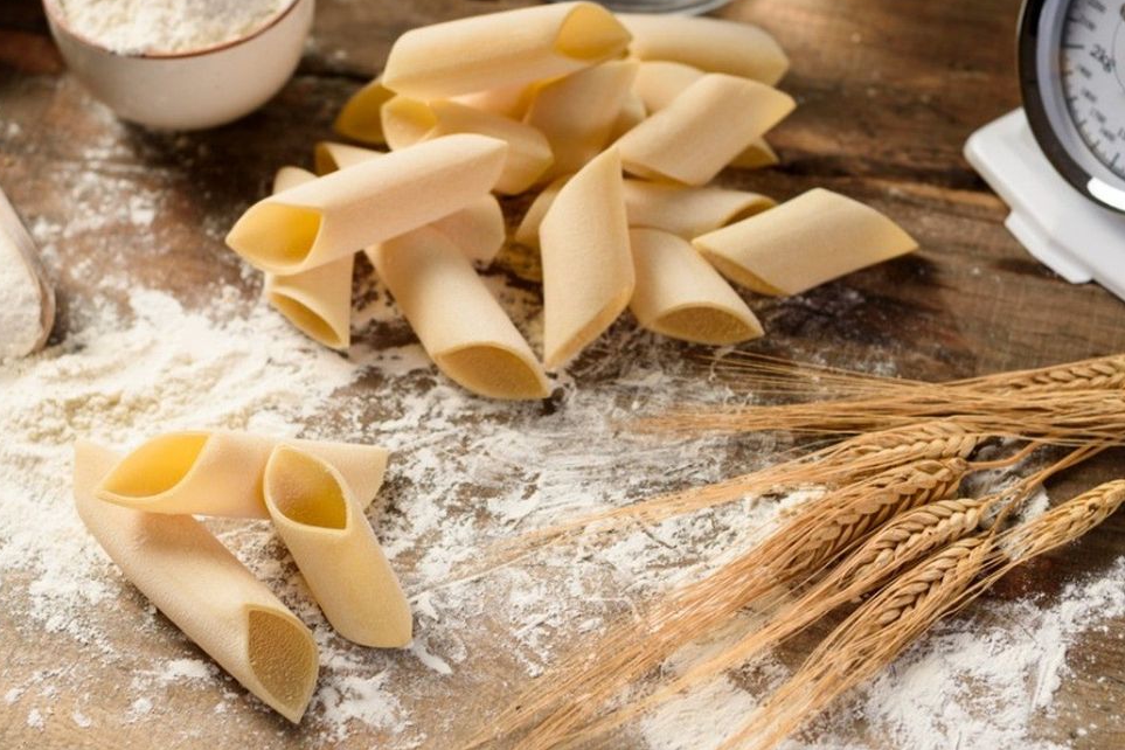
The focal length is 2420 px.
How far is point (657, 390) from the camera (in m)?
0.683
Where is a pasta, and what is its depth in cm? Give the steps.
Location: (366, 203)
Endpoints: (234, 248), (506, 153)
Apparent size = √((506 − 234)² + (248 − 153)²) = 288 px
Actual size ≈ 8.1 cm
Distance = focal length × actual size / apparent size = 2420 × 8.1 / 288 = 68.1 cm
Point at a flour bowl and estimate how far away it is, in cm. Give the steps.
Location: (200, 66)
Endpoints: (53, 33), (313, 9)
Apparent size = √((313 − 53)² + (33 − 9)²) = 261 px
Actual size ≈ 7.8 cm
Distance = focal length × actual size / apparent size = 2420 × 7.8 / 261 = 72.3 cm
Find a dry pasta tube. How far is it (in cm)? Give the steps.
Location: (227, 471)
Endpoints: (101, 483), (384, 462)
Apparent size = √((384 − 101)² + (483 − 462)²) = 284 px
Actual size ≈ 7.5 cm
Distance = focal length × actual size / apparent size = 2420 × 7.5 / 284 = 63.9 cm
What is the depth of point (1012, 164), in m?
0.725
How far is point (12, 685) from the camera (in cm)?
61.9
